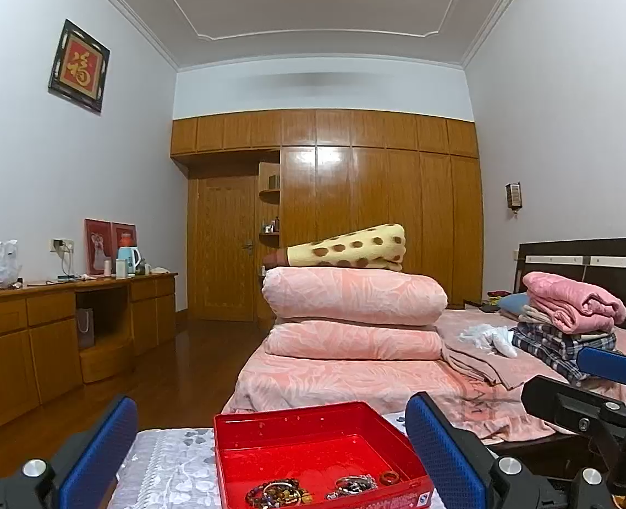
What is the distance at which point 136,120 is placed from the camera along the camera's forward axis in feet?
9.446

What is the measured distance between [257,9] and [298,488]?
3.732 meters

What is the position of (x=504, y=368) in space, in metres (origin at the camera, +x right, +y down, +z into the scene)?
(0.671, 0.359, 0.980)

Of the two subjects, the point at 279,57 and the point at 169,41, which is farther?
the point at 279,57

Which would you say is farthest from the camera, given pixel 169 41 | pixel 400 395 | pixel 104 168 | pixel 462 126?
pixel 462 126

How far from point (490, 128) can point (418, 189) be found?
1149 mm

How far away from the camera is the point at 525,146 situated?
257.4 centimetres

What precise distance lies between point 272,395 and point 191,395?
108.2cm

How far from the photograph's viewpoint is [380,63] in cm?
365.7

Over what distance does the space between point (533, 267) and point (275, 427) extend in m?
2.748

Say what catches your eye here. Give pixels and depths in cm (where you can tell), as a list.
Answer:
- shallow red tin (316,475): 40.2 cm
- small reddish ring (388,478)
- beaded bracelet (278,494)

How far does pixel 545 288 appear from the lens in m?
1.142

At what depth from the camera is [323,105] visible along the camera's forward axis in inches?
143.48

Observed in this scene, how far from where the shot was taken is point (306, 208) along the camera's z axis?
359.3 centimetres

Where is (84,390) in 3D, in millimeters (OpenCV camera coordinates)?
(-1304, 752, 1505)

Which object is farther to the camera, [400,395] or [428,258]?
[428,258]

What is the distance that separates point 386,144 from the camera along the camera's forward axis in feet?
11.777

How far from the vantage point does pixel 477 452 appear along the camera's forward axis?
7.4 cm
